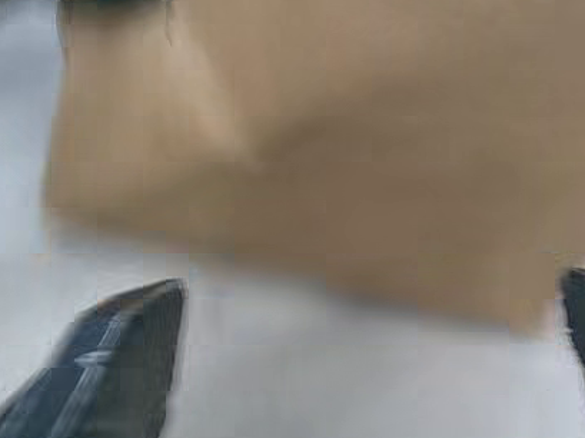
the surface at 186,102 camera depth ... 7.3 in
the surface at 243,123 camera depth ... 7.0 in
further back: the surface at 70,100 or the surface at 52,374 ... The surface at 70,100
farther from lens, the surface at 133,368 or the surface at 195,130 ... The surface at 195,130
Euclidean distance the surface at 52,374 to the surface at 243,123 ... 4.8 in
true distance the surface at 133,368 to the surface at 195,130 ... 4.8 in
